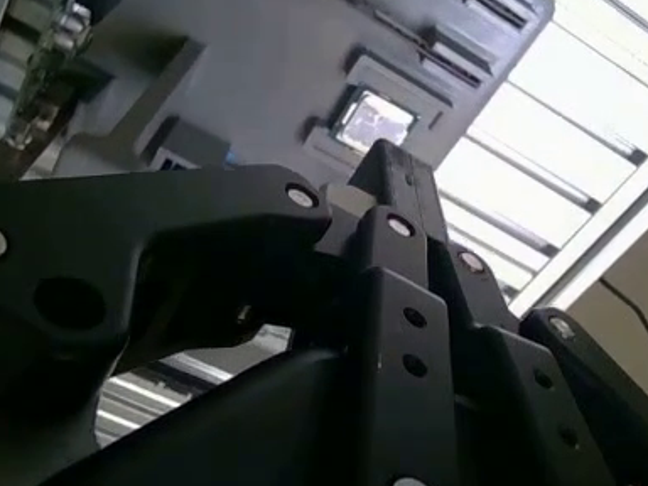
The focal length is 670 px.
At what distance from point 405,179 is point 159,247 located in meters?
0.07

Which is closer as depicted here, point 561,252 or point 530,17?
point 530,17

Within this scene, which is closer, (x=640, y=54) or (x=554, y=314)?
(x=554, y=314)

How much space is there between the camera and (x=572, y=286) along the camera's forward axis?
0.42 m

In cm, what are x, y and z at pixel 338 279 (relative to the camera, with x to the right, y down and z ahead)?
(0.2, 0.6, 11.0)

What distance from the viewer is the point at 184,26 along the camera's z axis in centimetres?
33.8

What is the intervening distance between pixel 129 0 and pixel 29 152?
0.09 m

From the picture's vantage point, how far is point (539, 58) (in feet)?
1.12

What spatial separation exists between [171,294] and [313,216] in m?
0.03

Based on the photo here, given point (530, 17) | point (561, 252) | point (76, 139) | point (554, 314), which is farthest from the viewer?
point (561, 252)

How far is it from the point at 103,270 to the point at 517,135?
12.90 inches

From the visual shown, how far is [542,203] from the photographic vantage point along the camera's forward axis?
394 mm

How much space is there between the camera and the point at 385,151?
0.16 metres

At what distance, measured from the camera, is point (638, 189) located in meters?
0.38

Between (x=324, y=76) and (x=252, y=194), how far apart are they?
0.26 m

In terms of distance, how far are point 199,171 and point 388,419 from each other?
52 millimetres

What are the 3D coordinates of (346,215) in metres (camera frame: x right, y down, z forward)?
(0.004, -0.005, 0.125)

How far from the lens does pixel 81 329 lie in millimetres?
73

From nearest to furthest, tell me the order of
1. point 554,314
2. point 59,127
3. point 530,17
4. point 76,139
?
1. point 554,314
2. point 76,139
3. point 530,17
4. point 59,127

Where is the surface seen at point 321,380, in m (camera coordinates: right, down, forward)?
(0.000, 0.017, 0.085)

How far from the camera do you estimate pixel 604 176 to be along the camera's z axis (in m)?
0.38

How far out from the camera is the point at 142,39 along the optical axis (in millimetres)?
344

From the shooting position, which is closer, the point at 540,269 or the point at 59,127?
the point at 59,127
